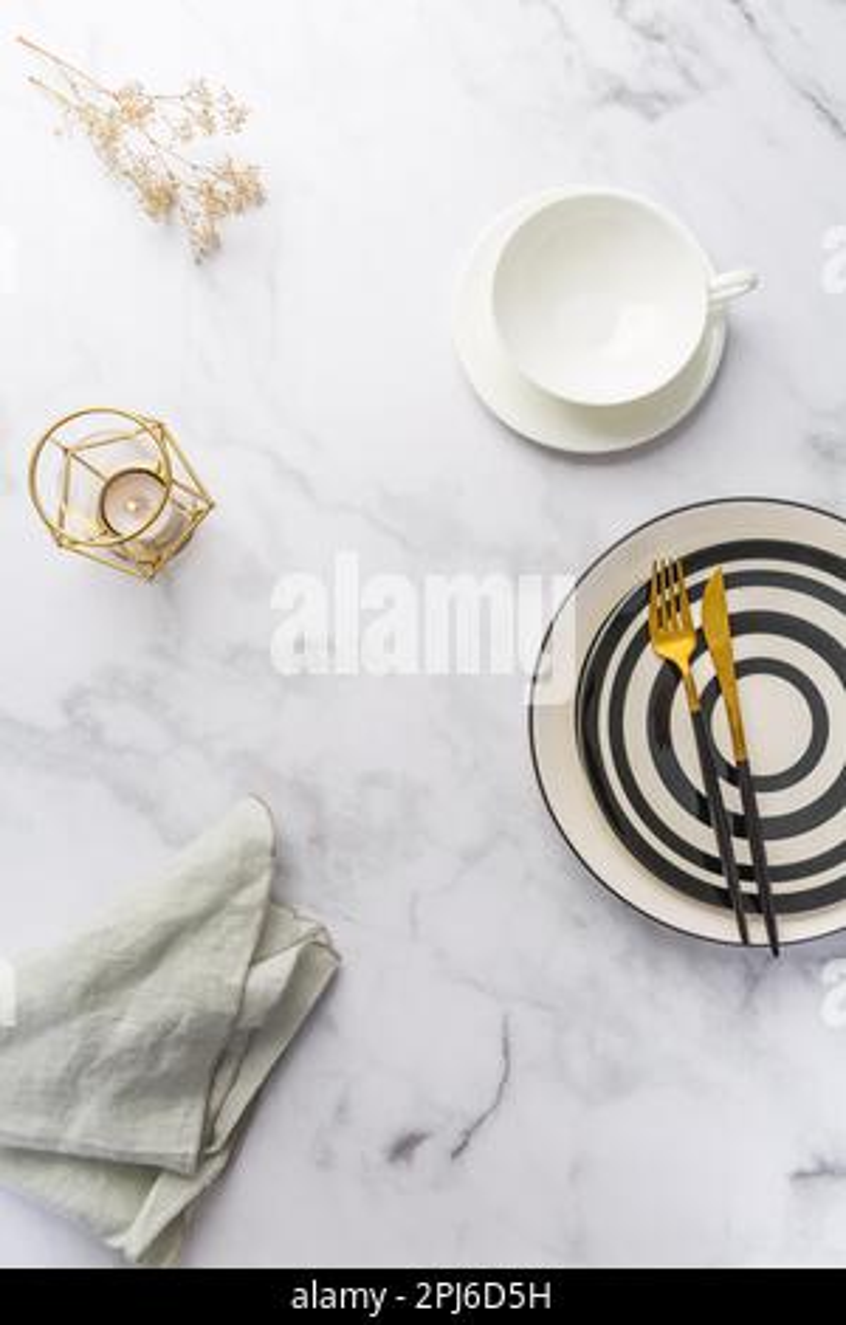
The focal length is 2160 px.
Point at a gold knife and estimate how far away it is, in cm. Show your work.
Location: (740, 742)
Edge pixels: (712, 576), (776, 954)
Size in pixels = sqrt((776 - 712)^2 + (954 - 576)^2) = 383 px
Actual size: about 20.3 cm
Depth = focal length * actual size / size in pixels = 2160 * 20.3 / 383 = 114.5 cm
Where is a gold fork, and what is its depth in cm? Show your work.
Location: (681, 655)
Edge pixels: (661, 562), (745, 943)
Size in pixels = sqrt((745 - 661)^2 + (943 - 562)^2) = 390 px
Actual size: about 20.8 cm
Depth = focal length * actual size / size in pixels = 2160 * 20.8 / 390 = 115.2 cm
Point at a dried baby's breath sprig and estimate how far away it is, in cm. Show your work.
Location: (162, 145)
Edge pixels: (21, 43), (246, 210)
Size in pixels = sqrt((246 - 21)^2 + (210 - 43)^2) = 280 px
Actual size: about 15.3 cm
Depth = focal length * actual size / size in pixels = 2160 * 15.3 / 280 = 118.0 cm
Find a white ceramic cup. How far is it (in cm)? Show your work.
Location: (607, 297)
Edge pixels: (494, 305), (757, 283)
Size in pixels = sqrt((757 - 494)^2 + (305 - 283)^2) = 264 px
Actual size: about 14.1 cm
Depth = focal length * actual size / size in pixels = 2160 * 14.1 / 264 = 115.4 cm
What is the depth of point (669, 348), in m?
1.146
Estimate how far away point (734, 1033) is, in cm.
117.0
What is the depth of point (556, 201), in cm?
114.1
